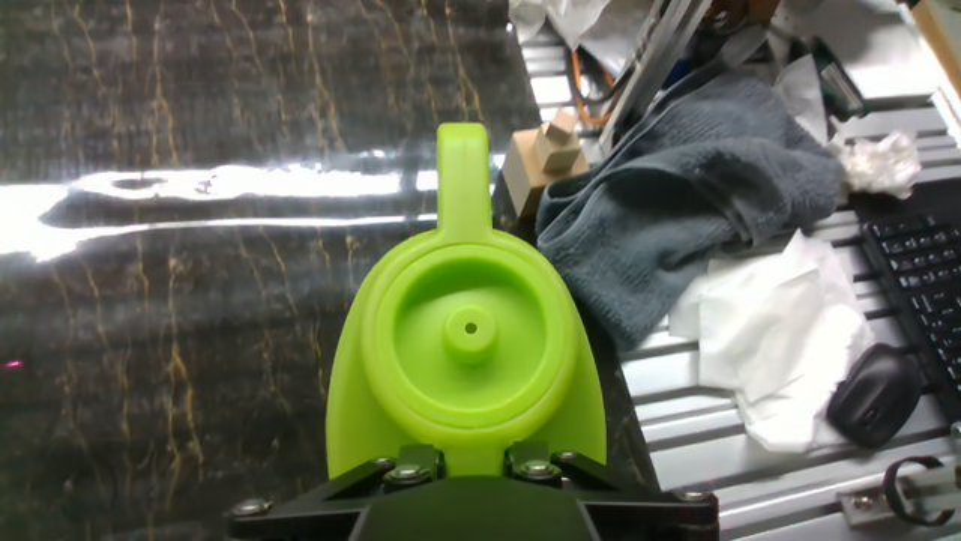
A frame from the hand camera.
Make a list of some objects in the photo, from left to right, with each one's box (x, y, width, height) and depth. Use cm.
1. wooden block: [502, 128, 87, 88], 61.0 cm
2. wooden block: [535, 123, 46, 48], 58.6 cm
3. gray towel: [536, 62, 306, 288], 60.4 cm
4. wooden block: [545, 108, 33, 36], 56.8 cm
5. white crumpled tissue: [668, 231, 206, 221], 62.5 cm
6. black computer mouse: [826, 344, 97, 105], 60.1 cm
7. white crumpled tissue: [829, 131, 93, 69], 70.2 cm
8. black keyboard: [863, 210, 98, 211], 68.5 cm

